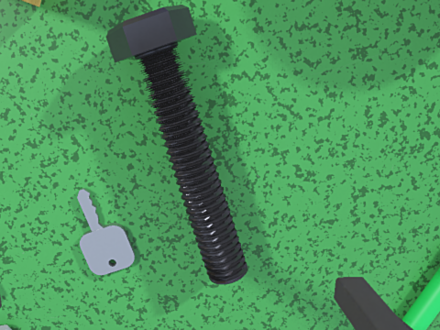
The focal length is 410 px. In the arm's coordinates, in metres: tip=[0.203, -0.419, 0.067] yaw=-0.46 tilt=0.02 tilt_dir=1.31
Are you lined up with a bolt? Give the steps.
Bolt: pixel (183, 134)
Where the gripper would land: (166, 188)
Error right in the picture ≈ 0.008 m
Error up in the picture ≈ 0.032 m
Picture right, in the arm's axes = (cos(yaw), sin(yaw)) = (cos(-0.46), sin(-0.46)) = (0.896, -0.444)
Picture up, in the arm's axes = (-sin(yaw), cos(yaw)) = (0.444, 0.896)
Move = error right × picture right + error up × picture up = 0.008 × (0.896, -0.444) + 0.032 × (0.444, 0.896) = (0.021, 0.025) m
New position = tip + move = (0.203, -0.419) + (0.021, 0.025) = (0.224, -0.394) m
Distance to move = √(0.021² + 0.025²) = 0.033 m
Lined up (within 0.02 m)? 0.033 ≥ 0.02, so no
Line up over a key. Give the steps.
Key: pixel (103, 240)
Where the gripper would land: (166, 188)
Error right in the picture ≈ -0.031 m
Error up in the picture ≈ -0.025 m
Picture right, in the arm's axes = (cos(yaw), sin(yaw)) = (cos(-0.46), sin(-0.46)) = (0.896, -0.444)
Picture up, in the arm's axes = (-sin(yaw), cos(yaw)) = (0.444, 0.896)
Move = error right × picture right + error up × picture up = -0.031 × (0.896, -0.444) + (-0.025) × (0.444, 0.896) = (-0.039, -0.009) m
New position = tip + move = (0.203, -0.419) + (-0.039, -0.009) = (0.164, -0.428) m
Distance to move = √((-0.039)² + (-0.009)²) = 0.040 m
Lined up before the move (within 0.02 m)? 0.040 ≥ 0.02, so no
